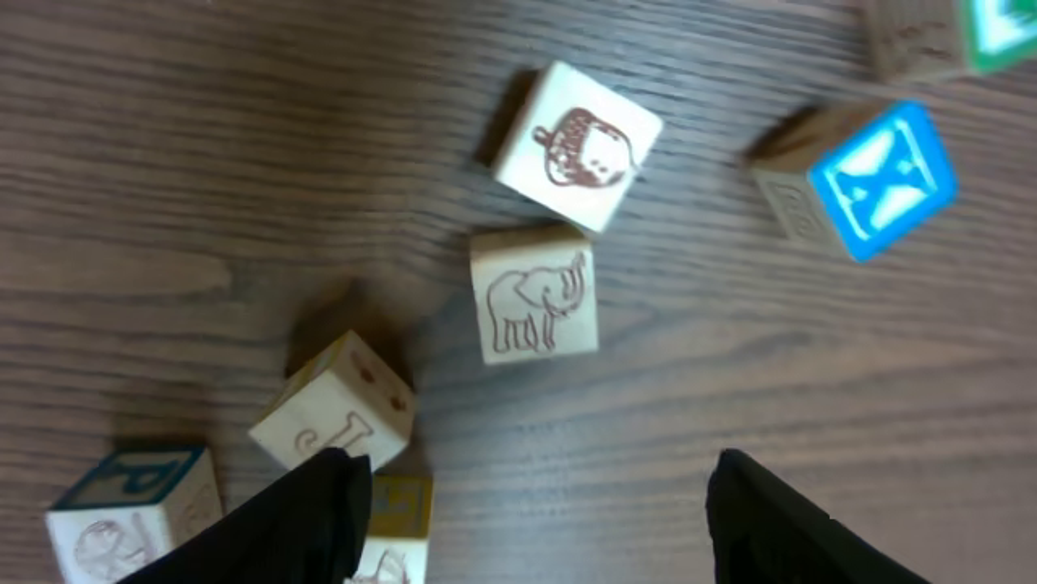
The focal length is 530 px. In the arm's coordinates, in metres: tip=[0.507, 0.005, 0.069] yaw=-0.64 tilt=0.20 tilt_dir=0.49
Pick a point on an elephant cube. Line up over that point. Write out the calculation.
Elephant cube: at (535, 292)
Where the gripper would land: (501, 370)
Gap right in the picture ≈ 0.008 m
Gap up in the picture ≈ 0.022 m
Picture right, in the arm's axes = (cos(yaw), sin(yaw)) = (cos(-0.64), sin(-0.64)) = (0.802, -0.597)
Picture up, in the arm's axes = (-sin(yaw), cos(yaw)) = (0.597, 0.802)
Move = gap right × picture right + gap up × picture up = 0.008 × (0.802, -0.597) + 0.022 × (0.597, 0.802) = (0.020, 0.013) m
Goal = tip + move = (0.507, 0.005) + (0.020, 0.013) = (0.527, 0.018) m
Distance to move = √(0.020² + 0.013²) = 0.024 m
Lined up before moving (within 0.02 m)? 0.024 ≥ 0.02, so no
